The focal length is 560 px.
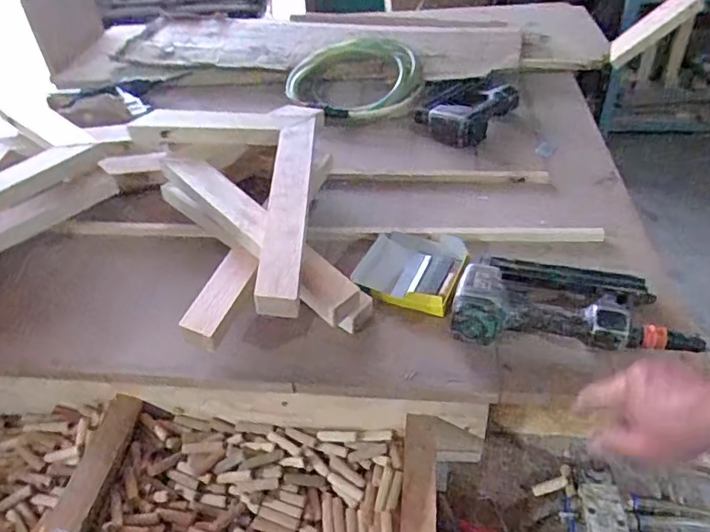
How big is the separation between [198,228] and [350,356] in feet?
1.190

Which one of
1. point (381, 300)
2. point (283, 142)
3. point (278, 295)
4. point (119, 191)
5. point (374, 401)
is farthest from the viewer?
point (119, 191)

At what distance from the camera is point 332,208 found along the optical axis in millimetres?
1008

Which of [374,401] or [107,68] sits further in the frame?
[107,68]

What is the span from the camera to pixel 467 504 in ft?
2.138

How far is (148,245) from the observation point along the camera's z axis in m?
0.875

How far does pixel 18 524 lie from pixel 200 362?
277mm

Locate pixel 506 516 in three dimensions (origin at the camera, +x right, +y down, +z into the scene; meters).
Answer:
(0.173, 0.286, 0.643)

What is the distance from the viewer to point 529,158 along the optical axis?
1107 mm

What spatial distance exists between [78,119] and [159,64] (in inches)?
16.58

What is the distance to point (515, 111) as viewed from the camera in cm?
117.7

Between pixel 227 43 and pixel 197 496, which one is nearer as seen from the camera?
pixel 197 496

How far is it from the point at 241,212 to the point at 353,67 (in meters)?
0.669

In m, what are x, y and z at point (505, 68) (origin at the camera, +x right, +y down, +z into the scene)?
(0.334, -0.438, 1.255)

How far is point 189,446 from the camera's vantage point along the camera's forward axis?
696 millimetres

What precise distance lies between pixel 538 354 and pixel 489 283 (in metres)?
0.102

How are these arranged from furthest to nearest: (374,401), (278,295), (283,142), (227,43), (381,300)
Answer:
(227,43), (283,142), (381,300), (374,401), (278,295)

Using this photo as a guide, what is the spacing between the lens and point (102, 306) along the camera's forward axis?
0.801 metres

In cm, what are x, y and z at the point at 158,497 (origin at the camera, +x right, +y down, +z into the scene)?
(-23.0, 27.1, 65.1)

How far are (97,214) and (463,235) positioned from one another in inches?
23.83

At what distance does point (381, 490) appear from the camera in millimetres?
654

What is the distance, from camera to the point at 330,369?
0.675m

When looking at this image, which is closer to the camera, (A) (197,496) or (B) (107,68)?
(A) (197,496)
